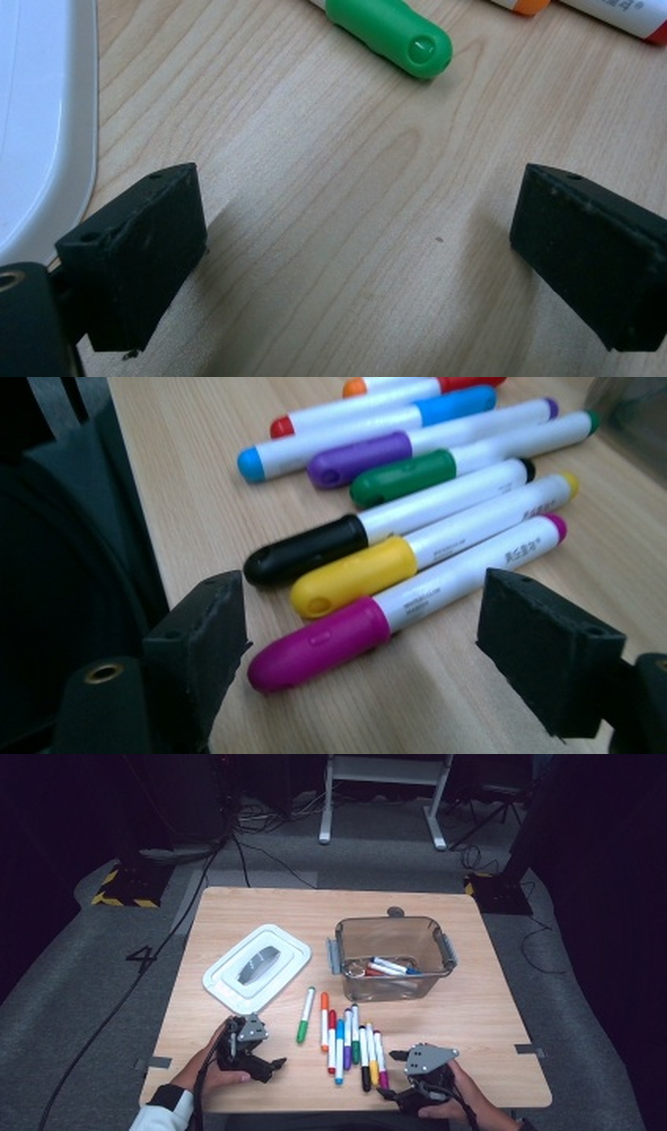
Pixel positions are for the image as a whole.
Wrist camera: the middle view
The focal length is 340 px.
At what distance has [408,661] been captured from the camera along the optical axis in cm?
12.2

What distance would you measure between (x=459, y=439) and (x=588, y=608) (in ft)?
0.30

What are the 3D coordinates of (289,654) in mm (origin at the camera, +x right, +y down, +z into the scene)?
(-13, 27, 106)

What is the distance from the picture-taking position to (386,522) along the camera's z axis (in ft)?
0.44

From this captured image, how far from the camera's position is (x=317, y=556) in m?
0.12

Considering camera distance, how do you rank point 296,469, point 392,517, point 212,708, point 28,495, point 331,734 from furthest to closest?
point 28,495 → point 296,469 → point 392,517 → point 331,734 → point 212,708

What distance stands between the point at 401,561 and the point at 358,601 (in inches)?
0.90

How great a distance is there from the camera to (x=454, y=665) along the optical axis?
0.12 metres

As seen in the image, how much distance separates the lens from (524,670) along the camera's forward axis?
0.251ft

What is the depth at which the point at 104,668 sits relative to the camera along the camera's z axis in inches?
2.41

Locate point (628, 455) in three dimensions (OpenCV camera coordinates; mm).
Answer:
(152, -57, 175)

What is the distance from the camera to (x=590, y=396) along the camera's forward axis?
18.4 cm

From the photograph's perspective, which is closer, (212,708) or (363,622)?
(212,708)

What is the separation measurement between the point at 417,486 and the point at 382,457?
20mm

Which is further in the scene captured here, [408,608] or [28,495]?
[28,495]

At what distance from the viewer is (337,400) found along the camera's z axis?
0.19 meters

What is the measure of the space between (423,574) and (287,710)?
6.7 cm
